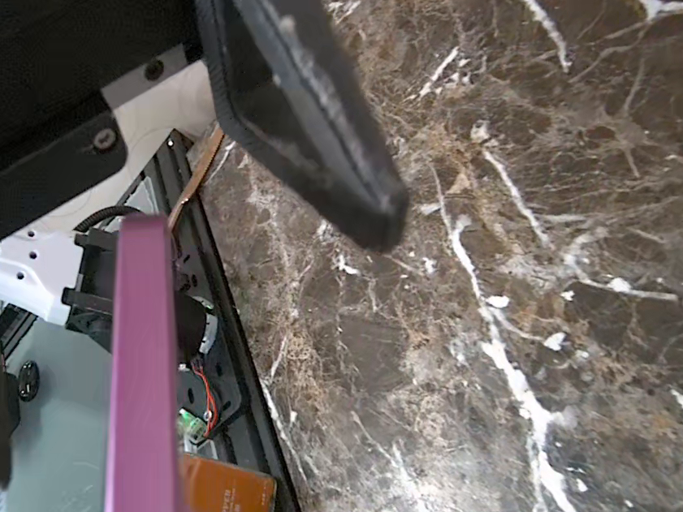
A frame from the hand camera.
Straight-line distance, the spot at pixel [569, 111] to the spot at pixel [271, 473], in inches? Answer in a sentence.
Measured in 3D, the distance from the spot at pixel [569, 111] to the spot at pixel [271, 473] is 11.6 in.
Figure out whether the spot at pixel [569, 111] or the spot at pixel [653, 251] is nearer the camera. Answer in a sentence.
Of the spot at pixel [653, 251] and the spot at pixel [569, 111], the camera is closer to the spot at pixel [653, 251].
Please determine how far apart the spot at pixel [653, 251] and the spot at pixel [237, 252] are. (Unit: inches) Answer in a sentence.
The actual distance between the spot at pixel [653, 251] and the spot at pixel [237, 252] is close to 12.7 in.
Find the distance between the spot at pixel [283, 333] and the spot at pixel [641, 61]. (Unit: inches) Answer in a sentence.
The real-world distance between the spot at pixel [283, 333] and the spot at pixel [641, 61] is approximately 10.8 in.
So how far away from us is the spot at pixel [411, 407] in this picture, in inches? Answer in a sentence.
The range from the camera to the spot at pixel [411, 407] is 14.6 in.
